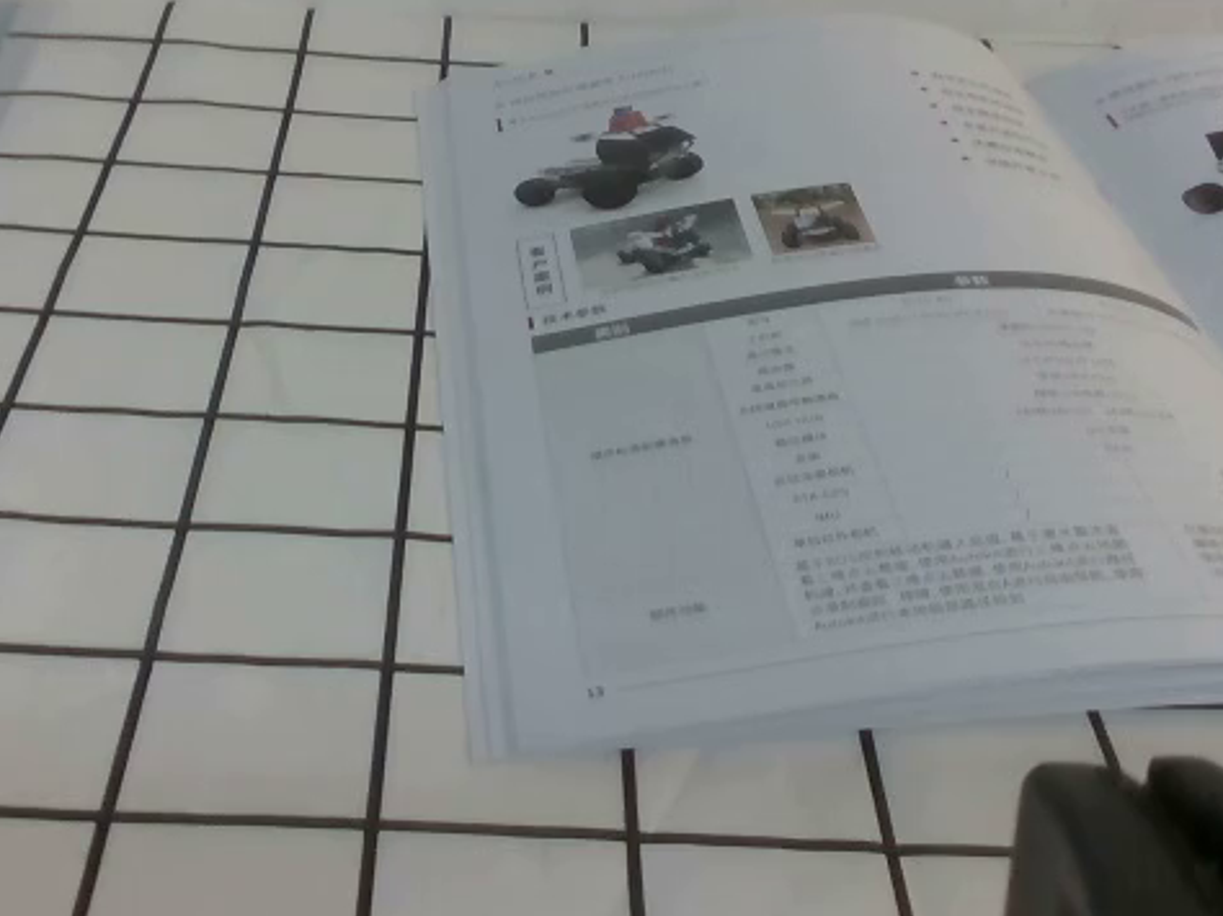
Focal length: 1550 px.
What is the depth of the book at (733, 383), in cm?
40.0
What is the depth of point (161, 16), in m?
0.536
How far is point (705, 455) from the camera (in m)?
0.357
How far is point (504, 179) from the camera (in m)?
0.458
